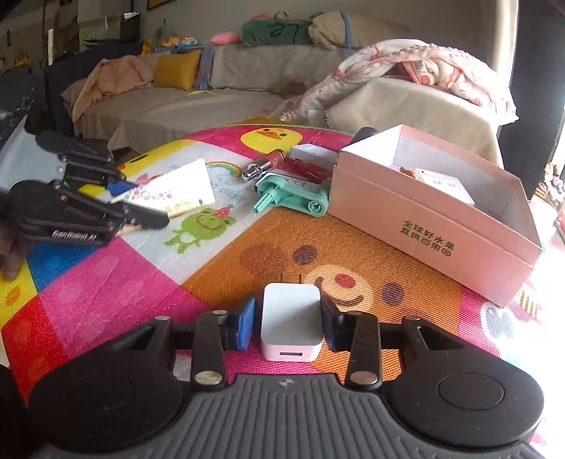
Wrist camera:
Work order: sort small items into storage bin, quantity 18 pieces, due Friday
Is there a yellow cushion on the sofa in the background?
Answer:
Yes, there is
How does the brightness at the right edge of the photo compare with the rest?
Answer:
It's brighter, looking washed out
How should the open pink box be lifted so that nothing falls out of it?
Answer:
Keep it level and upright
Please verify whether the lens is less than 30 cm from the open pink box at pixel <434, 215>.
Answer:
Yes.
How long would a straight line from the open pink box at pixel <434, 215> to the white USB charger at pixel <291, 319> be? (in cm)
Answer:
14.1
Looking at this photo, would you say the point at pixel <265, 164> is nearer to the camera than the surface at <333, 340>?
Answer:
No.
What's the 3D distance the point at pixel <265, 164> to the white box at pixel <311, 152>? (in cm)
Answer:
6.2
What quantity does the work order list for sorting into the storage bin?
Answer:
18 pieces
